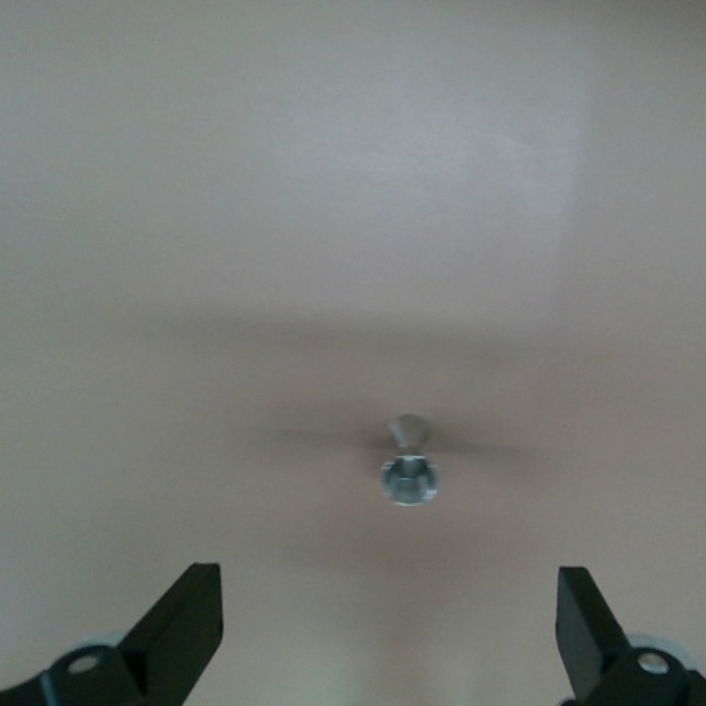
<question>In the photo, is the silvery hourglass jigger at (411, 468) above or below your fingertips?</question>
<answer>above</answer>
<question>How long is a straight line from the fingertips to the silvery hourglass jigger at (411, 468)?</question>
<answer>341 mm</answer>
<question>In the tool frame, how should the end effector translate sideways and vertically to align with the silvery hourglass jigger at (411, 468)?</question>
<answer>6 mm to the left, 64 mm down</answer>
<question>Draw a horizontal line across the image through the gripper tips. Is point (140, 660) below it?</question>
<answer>yes</answer>
